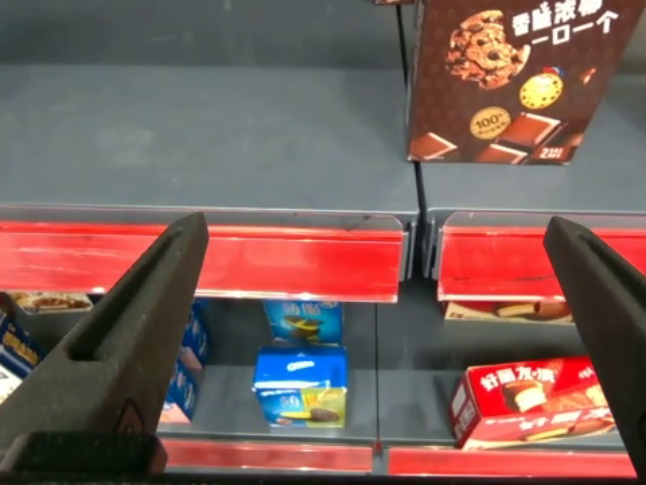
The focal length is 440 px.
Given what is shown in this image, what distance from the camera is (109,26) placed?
360 mm

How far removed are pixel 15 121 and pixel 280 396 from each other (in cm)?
36.1

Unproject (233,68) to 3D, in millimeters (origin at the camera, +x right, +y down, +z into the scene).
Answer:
(-62, -123, 312)

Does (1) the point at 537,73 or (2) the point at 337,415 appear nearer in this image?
(1) the point at 537,73

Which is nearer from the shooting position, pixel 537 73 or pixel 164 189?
pixel 537 73

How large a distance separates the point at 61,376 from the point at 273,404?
0.47 m

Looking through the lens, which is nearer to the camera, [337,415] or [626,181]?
[626,181]

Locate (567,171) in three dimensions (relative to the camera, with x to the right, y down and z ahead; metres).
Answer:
(0.129, -0.037, 0.224)

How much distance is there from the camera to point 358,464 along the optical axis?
0.54m

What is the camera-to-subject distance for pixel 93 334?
8.1cm

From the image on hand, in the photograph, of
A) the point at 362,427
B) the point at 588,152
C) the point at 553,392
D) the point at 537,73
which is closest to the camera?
the point at 537,73

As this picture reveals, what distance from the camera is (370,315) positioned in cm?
63.3

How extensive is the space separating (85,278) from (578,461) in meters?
0.55

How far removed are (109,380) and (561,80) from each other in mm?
208

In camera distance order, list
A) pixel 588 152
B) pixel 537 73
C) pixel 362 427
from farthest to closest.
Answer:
pixel 362 427, pixel 588 152, pixel 537 73

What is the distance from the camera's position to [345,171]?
9.39 inches

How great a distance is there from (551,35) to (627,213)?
0.308 ft

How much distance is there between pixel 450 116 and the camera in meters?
0.21

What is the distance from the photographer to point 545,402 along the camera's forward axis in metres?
0.44

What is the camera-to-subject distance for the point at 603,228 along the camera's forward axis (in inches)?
8.17

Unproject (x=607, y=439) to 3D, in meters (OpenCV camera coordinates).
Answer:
(0.329, 0.228, 0.485)

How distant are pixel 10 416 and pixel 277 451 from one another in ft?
1.71

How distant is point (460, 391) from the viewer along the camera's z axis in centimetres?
48.8
